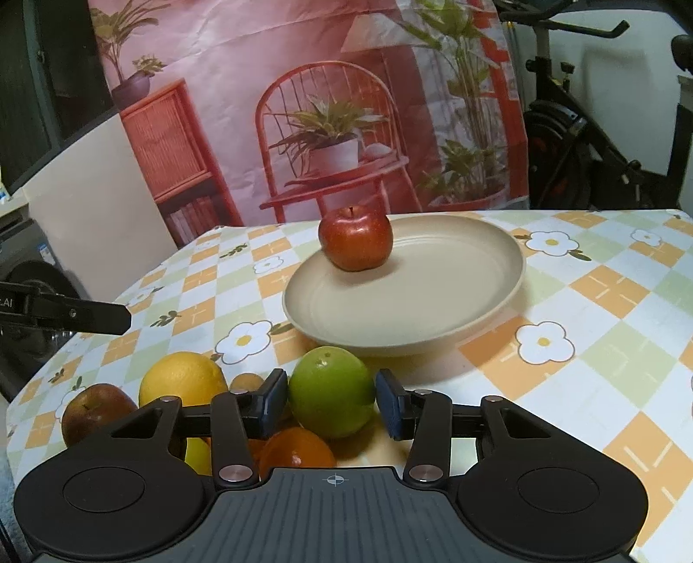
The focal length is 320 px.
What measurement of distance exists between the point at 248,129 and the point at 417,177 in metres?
0.524

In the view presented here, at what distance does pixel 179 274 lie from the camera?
481 mm

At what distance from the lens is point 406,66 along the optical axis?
29.31 inches

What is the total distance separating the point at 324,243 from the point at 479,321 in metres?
0.164

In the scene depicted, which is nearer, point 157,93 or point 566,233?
point 566,233

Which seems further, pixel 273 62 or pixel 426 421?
pixel 273 62

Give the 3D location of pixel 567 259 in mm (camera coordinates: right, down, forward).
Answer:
(205, -38, 225)

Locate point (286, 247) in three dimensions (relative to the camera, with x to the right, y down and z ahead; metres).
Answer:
(-0.062, -0.074, 0.428)

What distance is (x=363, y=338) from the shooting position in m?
0.224

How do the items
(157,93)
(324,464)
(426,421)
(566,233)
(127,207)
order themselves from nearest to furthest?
(426,421)
(324,464)
(566,233)
(157,93)
(127,207)

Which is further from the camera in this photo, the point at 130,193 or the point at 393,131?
the point at 130,193

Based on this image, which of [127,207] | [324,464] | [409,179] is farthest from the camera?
[127,207]

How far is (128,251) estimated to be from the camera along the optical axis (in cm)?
109.4

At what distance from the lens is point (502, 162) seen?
3.100 ft

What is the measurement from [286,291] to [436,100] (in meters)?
0.895

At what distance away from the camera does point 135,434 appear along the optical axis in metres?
0.071

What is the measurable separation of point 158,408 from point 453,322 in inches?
7.22

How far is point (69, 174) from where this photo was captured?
87.5cm

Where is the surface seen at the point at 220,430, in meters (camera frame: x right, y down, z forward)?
(-0.028, 0.032, 0.074)

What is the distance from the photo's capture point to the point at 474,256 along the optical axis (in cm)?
25.9

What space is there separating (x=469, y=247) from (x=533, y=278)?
6.9 cm

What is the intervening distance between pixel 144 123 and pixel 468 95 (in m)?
0.973

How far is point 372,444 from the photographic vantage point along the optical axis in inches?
6.08
